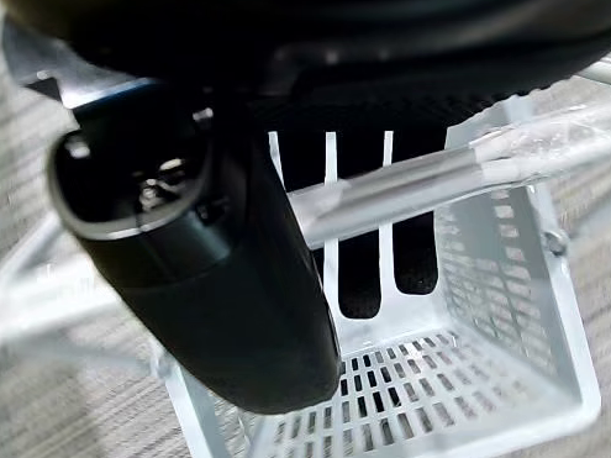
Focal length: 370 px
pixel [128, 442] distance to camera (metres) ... 0.614
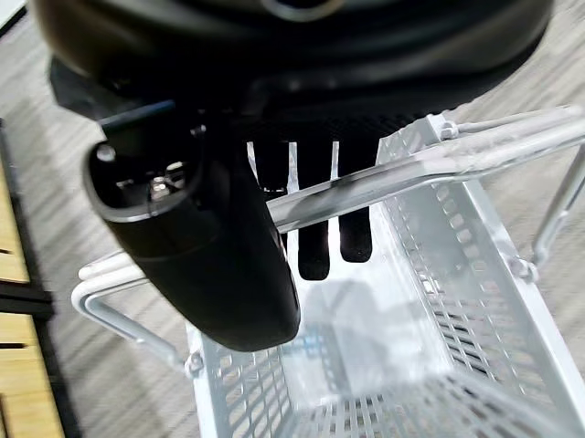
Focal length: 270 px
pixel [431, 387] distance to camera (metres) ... 0.271
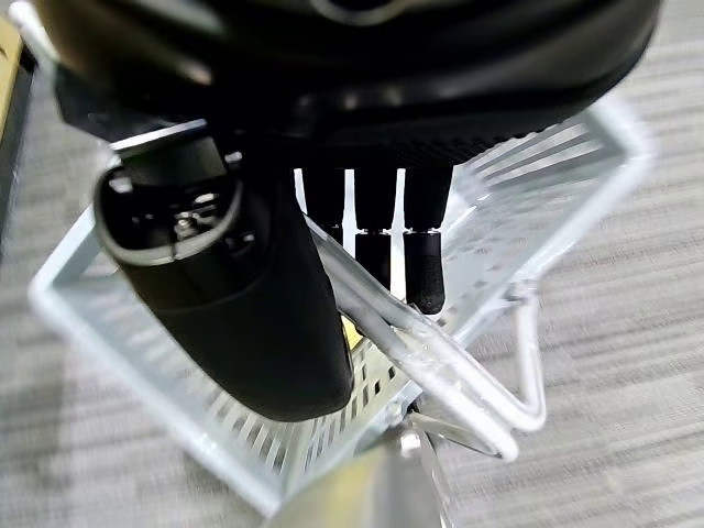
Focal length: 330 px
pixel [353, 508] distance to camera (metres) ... 0.157
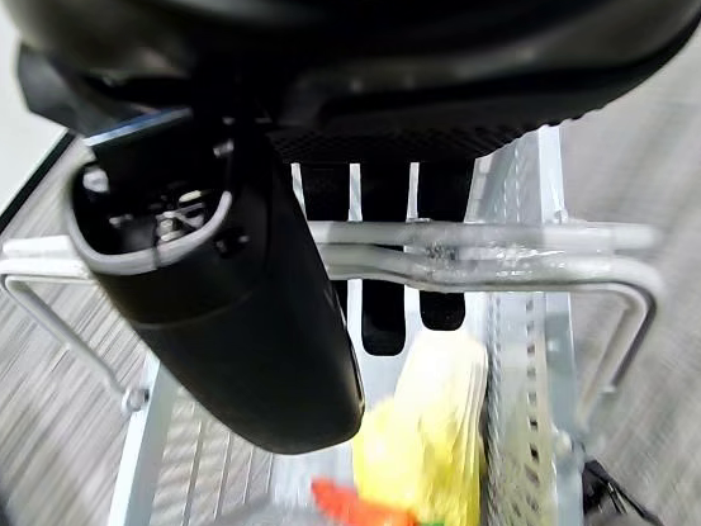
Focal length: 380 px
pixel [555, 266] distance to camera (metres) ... 0.088
